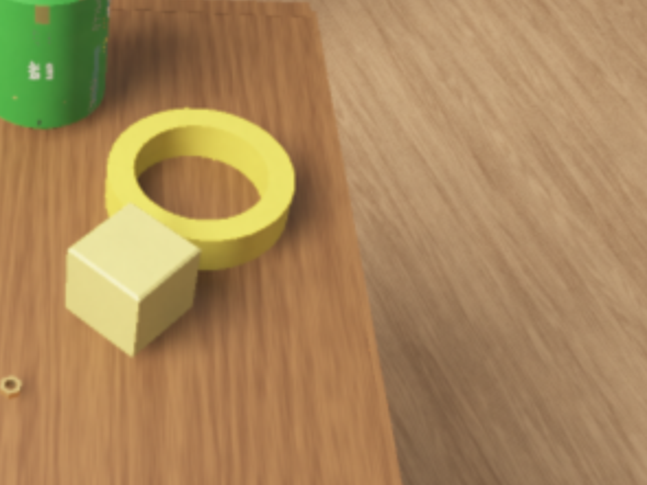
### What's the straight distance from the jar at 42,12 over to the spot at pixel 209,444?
Around 9.8 inches.

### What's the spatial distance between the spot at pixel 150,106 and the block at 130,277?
Around 7.4 inches.

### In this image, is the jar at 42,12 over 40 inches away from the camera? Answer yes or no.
No.

